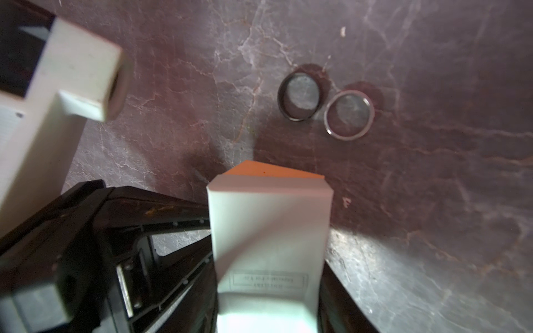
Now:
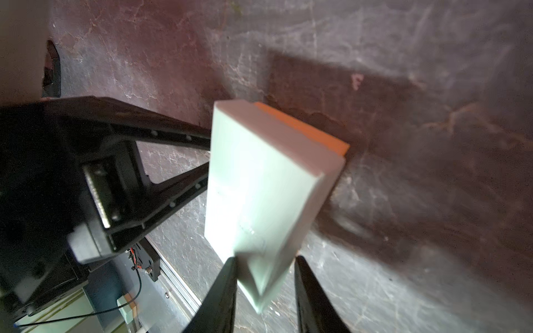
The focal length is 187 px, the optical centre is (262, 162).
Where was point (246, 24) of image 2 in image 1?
[260, 144]
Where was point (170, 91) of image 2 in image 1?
[175, 172]
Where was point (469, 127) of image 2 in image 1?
[418, 243]
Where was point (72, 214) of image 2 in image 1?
moved
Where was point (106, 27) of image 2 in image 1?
hidden
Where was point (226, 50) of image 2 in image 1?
[239, 157]
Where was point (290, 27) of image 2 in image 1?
[296, 157]
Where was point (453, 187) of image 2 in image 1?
[412, 278]
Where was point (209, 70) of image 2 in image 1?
[220, 166]
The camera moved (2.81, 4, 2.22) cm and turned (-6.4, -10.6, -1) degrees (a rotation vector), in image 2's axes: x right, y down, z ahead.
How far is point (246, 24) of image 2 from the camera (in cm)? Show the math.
Match in image 1: (260, 144)
Lens distortion: small, but non-square pixels can throw off triangulation
Depth by eye ≈ 9.2 cm
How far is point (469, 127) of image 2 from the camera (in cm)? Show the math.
Match in image 1: (418, 243)
Lens distortion: small, but non-square pixels can throw off triangulation
Depth by eye ≈ 6.0 cm
